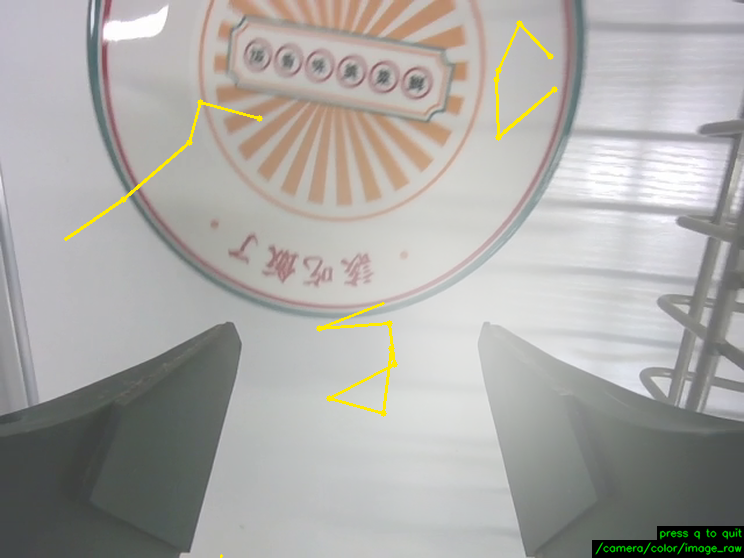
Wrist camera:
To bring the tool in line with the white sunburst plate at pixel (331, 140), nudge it left.
